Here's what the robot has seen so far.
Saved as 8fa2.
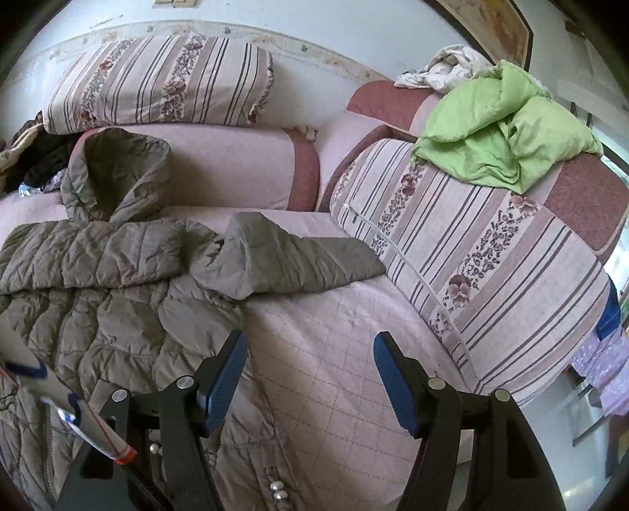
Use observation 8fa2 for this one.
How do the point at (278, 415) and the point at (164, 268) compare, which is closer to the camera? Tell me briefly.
The point at (278, 415), I think.

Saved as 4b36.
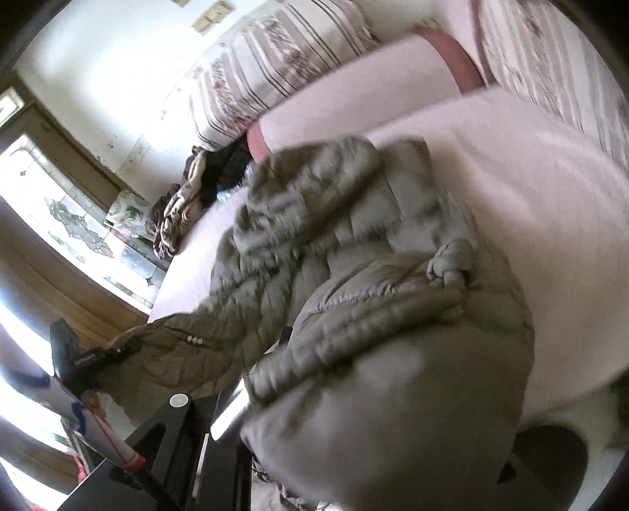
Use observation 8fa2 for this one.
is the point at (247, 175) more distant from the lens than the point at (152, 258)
Yes

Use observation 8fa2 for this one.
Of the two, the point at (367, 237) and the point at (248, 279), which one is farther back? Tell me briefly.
The point at (367, 237), it's more distant.

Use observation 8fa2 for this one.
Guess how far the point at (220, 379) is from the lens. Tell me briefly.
The depth is 7.8 cm.

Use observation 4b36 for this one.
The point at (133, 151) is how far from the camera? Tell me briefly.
About 100.1 cm from the camera.

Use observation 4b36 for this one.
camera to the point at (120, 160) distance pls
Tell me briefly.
Close to 102.4 cm.

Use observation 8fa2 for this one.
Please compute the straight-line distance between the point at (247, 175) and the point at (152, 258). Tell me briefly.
They're about 38.1 cm apart.

